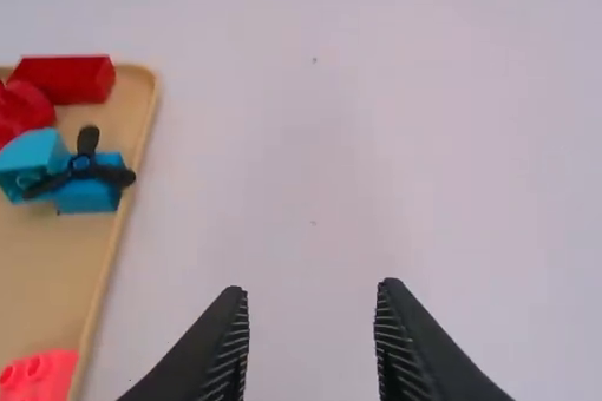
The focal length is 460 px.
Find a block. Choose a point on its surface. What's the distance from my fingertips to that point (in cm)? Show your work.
Where the fingertips would meet: pixel (313, 307), depth ≈ 9.5 cm
Block: pixel (71, 79), depth ≈ 32.3 cm
Ahead = object depth - fingertip depth = 32.3 - 9.5 = 22.8 cm
Right of the fingertips ≈ -16.9 cm
Down from the fingertips ≈ -7.7 cm
Total distance = √(ahead² + right² + down²) = √(22.8² + (-16.9)² + (-7.7)²) = 29.4 cm
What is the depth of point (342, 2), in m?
0.444
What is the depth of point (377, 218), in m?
0.271
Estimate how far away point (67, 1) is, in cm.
44.6
